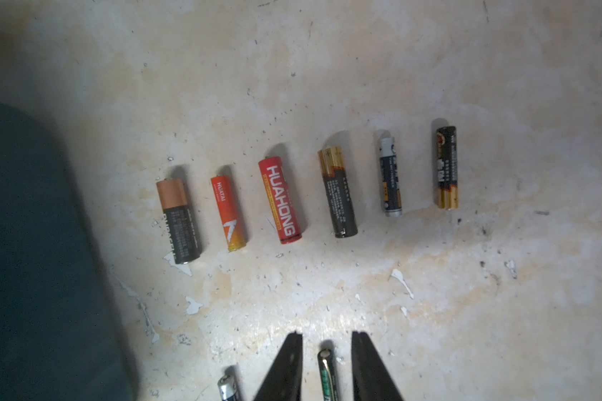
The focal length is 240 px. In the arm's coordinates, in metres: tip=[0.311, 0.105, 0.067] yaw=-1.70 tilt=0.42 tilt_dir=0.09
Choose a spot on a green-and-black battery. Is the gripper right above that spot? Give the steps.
Green-and-black battery: pixel (328, 386)
Spot straight below the gripper: (332, 291)
Gap right in the image ~ -0.001 m
Gap up in the image ~ -0.054 m
Image right, in the arm's axes = (cos(yaw), sin(yaw)) = (cos(-1.70), sin(-1.70)) = (-0.129, -0.992)
Image up, in the arm's axes = (-sin(yaw), cos(yaw)) = (0.992, -0.129)
Move = gap right * image right + gap up * image up = -0.001 * (-0.129, -0.992) + (-0.054) * (0.992, -0.129) = (-0.053, 0.008) m
New position = tip + move = (0.311, 0.105) + (-0.053, 0.008) = (0.258, 0.113) m
Length of the move = sqrt((-0.053)**2 + 0.008**2) = 0.054 m
Lined up (within 0.02 m)? 0.054 >= 0.02, so no
